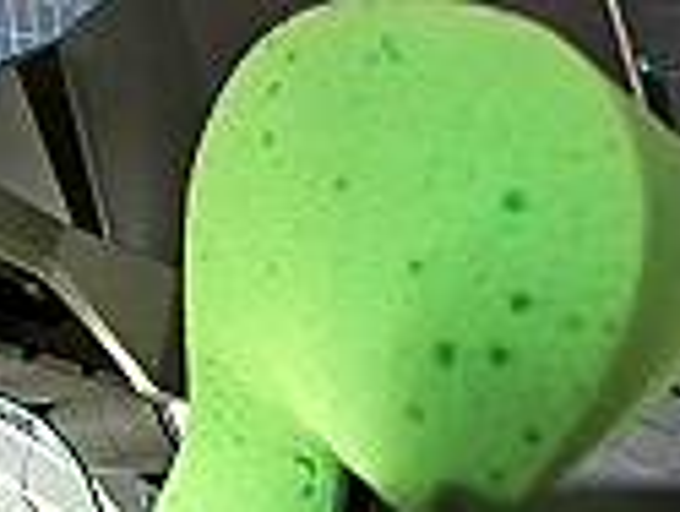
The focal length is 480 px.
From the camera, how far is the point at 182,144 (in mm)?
393

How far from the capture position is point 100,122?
1.398 feet

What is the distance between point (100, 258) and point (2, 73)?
288 mm

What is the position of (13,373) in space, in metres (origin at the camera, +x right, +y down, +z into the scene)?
(-0.188, 0.067, 0.257)

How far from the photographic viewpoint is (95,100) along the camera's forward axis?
42.4 centimetres

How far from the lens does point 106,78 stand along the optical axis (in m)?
0.41

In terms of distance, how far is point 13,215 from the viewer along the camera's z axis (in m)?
0.22

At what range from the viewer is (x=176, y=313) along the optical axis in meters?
0.28

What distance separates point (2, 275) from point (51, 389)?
0.08 m

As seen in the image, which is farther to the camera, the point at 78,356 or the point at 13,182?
the point at 13,182

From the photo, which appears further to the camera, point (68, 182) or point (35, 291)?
point (68, 182)

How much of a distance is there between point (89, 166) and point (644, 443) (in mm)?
687

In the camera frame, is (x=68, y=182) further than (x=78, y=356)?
Yes

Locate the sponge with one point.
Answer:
[432,247]

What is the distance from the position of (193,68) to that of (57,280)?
219 mm

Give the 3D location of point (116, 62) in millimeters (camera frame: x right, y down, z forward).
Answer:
(-197, -171, 406)

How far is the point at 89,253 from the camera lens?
24.9 cm

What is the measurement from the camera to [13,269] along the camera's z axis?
23.6 cm
